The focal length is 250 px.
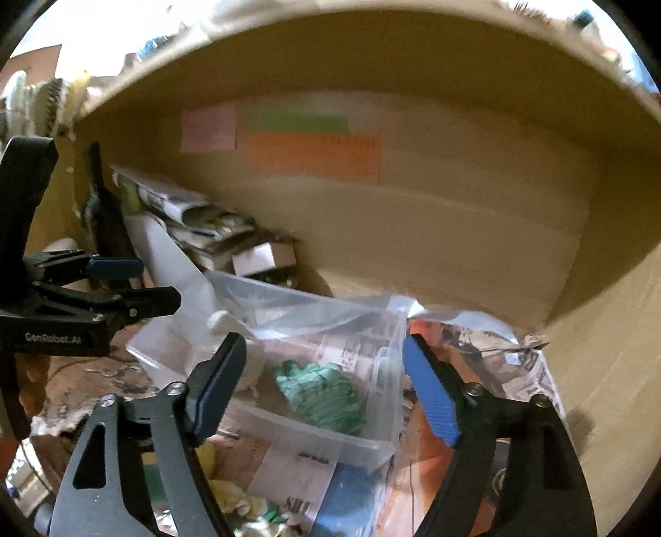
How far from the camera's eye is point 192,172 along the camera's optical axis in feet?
1.371

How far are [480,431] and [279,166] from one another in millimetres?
383

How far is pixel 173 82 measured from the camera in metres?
0.223

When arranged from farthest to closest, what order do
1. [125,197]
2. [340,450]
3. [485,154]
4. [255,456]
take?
1. [125,197]
2. [485,154]
3. [255,456]
4. [340,450]

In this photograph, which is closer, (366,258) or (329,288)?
(366,258)

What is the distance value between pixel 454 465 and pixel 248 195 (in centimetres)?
42.6

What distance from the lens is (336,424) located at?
195mm

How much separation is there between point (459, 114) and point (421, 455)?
381 mm

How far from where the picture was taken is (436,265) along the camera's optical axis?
0.332 meters

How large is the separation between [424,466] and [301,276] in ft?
1.088

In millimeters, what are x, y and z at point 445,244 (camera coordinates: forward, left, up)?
(314, -164, 39)

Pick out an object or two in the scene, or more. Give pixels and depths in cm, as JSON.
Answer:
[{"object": "green cloth", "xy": [320, 393], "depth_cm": 21.3}, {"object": "box", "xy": [314, 430], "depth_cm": 15.6}]

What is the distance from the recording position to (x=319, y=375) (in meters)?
0.228

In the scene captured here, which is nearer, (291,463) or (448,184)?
(291,463)

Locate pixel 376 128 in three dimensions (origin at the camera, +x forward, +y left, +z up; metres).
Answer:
(0.282, -0.066, 0.184)

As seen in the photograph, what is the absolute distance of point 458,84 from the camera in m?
0.185

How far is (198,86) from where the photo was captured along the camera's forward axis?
0.256m

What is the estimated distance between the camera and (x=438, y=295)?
0.349 m
